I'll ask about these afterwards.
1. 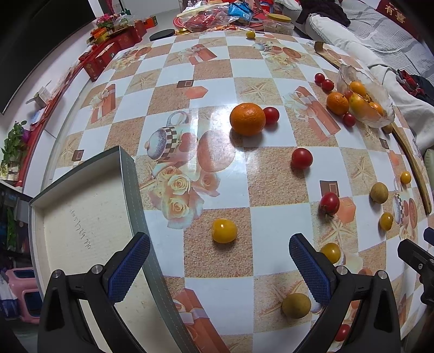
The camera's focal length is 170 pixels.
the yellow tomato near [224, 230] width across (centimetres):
2.2
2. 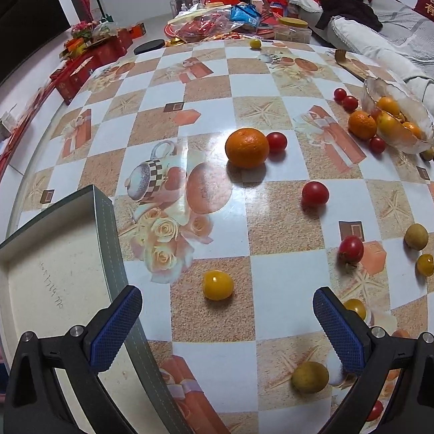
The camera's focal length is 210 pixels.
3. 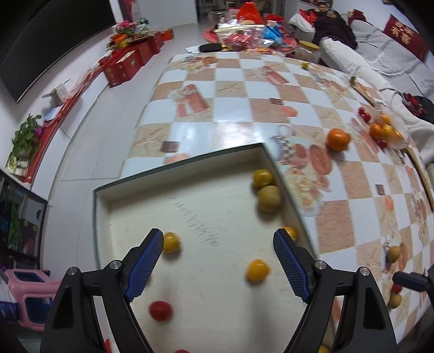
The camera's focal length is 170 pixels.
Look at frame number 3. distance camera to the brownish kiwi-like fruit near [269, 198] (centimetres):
16.4
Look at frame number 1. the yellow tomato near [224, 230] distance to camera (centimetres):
13.6
